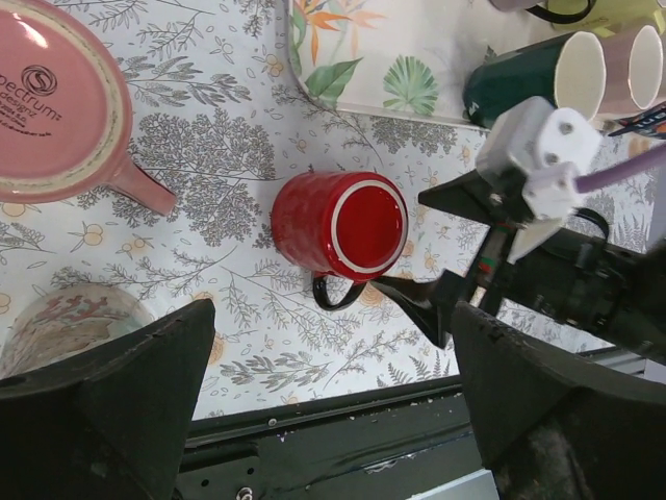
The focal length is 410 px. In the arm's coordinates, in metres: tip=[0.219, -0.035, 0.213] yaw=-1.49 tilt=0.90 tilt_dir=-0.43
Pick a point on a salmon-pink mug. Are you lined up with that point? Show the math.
Salmon-pink mug: pixel (57, 104)
Spot straight below the gripper: (196, 252)
Gap right in the picture ≈ -0.083 m
Gap up in the picture ≈ 0.078 m
Picture right, in the arm's axes = (cos(yaw), sin(yaw)) = (cos(-1.49), sin(-1.49)) = (0.081, -0.997)
Picture up, in the arm's axes = (-sin(yaw), cos(yaw)) = (0.997, 0.081)
Move = gap right × picture right + gap up × picture up = -0.083 × (0.081, -0.997) + 0.078 × (0.997, 0.081) = (0.071, 0.089) m
New position = tip + move = (0.219, -0.035) + (0.071, 0.089) = (0.290, 0.054) m
Length of the move = √(0.071² + 0.089²) = 0.114 m
Lined up (within 0.02 m)? 0.114 ≥ 0.02, so no
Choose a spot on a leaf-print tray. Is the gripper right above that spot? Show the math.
Leaf-print tray: pixel (395, 63)
Spot straight below the gripper: (196, 252)
Gap right in the picture ≈ 0.191 m
Gap up in the picture ≈ 0.177 m
Picture right, in the arm's axes = (cos(yaw), sin(yaw)) = (cos(-1.49), sin(-1.49)) = (0.081, -0.997)
Picture up, in the arm's axes = (-sin(yaw), cos(yaw)) = (0.997, 0.081)
Move = gap right × picture right + gap up × picture up = 0.191 × (0.081, -0.997) + 0.177 × (0.997, 0.081) = (0.192, -0.176) m
New position = tip + move = (0.219, -0.035) + (0.192, -0.176) = (0.411, -0.211) m
Length of the move = √(0.192² + (-0.176)²) = 0.260 m
Lined up (within 0.02 m)? 0.260 ≥ 0.02, so no
